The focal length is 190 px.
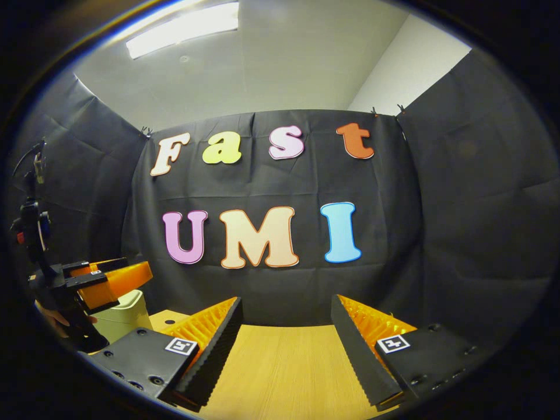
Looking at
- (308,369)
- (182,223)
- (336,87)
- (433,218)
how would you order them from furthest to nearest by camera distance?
1. (336,87)
2. (182,223)
3. (433,218)
4. (308,369)

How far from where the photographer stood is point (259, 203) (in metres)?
0.876

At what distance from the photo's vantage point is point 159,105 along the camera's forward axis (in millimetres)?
1487

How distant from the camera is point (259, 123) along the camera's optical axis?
1.085 metres

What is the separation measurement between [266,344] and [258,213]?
63.8 cm

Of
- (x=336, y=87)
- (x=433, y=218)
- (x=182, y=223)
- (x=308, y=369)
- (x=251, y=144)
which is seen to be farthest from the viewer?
(x=336, y=87)

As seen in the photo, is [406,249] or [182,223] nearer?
[406,249]

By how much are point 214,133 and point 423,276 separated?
1.475 meters

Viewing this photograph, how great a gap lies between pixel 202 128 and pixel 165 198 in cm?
60.1

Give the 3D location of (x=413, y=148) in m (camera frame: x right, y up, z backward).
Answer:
(0.728, 0.409, -0.828)

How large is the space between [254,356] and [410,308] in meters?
0.735

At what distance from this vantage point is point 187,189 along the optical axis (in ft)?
3.090

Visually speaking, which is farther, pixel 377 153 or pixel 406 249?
pixel 377 153

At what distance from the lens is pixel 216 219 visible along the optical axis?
0.864m

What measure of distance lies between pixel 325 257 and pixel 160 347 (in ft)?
2.486

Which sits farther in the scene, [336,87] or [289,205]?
[336,87]

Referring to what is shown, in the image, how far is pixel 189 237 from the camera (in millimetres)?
842

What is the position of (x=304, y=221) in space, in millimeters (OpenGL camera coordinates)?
(107, -56, -821)

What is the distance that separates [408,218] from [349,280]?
422 mm

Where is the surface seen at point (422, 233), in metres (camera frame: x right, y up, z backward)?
(0.671, -0.106, -0.722)

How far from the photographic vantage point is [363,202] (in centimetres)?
81.1

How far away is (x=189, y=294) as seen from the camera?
2.508 feet

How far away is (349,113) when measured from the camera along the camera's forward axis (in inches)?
40.86
